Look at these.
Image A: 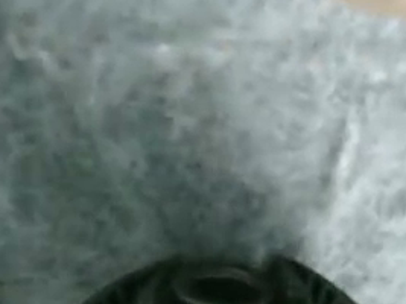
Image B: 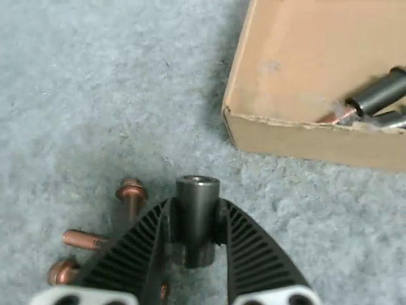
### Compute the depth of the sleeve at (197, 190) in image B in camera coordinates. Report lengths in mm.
120 millimetres

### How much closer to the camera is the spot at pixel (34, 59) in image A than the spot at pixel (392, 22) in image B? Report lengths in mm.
98 millimetres

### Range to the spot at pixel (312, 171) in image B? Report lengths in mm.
179 millimetres

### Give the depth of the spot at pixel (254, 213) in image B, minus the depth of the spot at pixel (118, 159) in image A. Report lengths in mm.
56 millimetres

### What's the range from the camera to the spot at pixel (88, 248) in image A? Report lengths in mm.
121 millimetres

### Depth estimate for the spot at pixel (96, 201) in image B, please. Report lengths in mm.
202 millimetres

